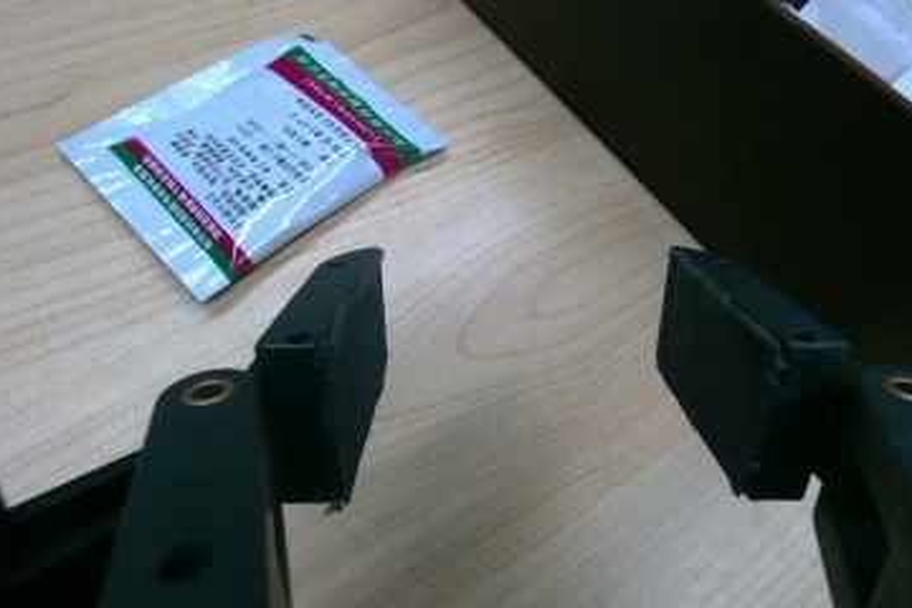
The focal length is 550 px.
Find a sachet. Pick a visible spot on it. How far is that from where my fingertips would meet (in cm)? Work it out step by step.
Where the fingertips would meet: at (510, 280), depth ≈ 10.8 cm
Sachet: at (252, 153), depth ≈ 15.0 cm
Ahead = object depth - fingertip depth = 15.0 - 10.8 = 4.2 cm
Right of the fingertips ≈ -6.9 cm
Down from the fingertips ≈ -3.7 cm
Straight-line distance = √(ahead² + right² + down²) = √(4.2² + (-6.9)² + (-3.7)²) = 8.9 cm
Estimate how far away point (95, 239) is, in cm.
14.0
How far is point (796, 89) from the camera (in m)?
0.11
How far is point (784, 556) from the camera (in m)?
0.12
